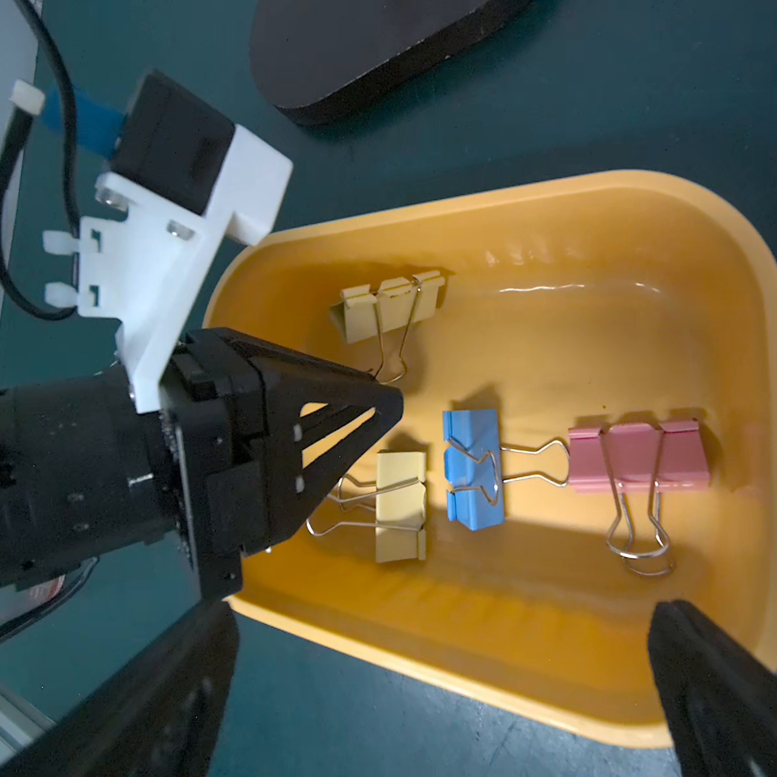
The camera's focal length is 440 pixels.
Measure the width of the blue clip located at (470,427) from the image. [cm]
2.8 centimetres

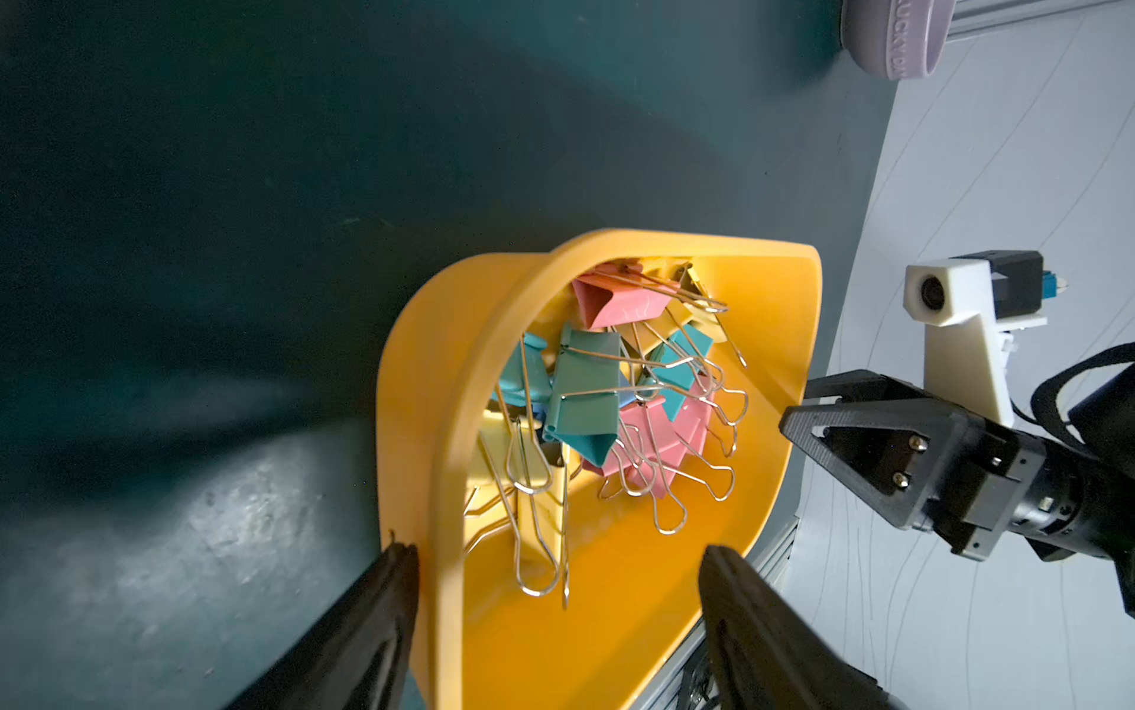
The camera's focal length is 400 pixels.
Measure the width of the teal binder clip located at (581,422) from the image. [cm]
2.7 centimetres

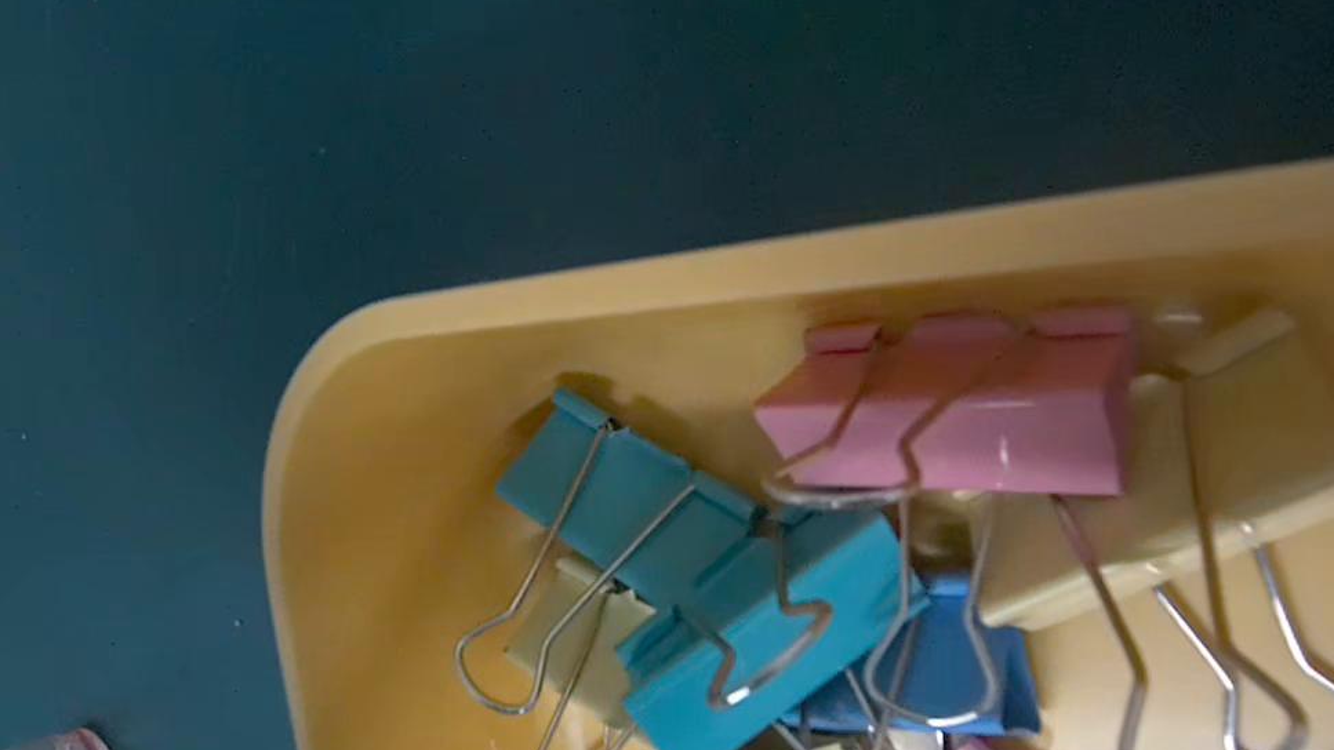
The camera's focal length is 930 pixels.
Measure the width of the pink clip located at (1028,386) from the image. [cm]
2.7 centimetres

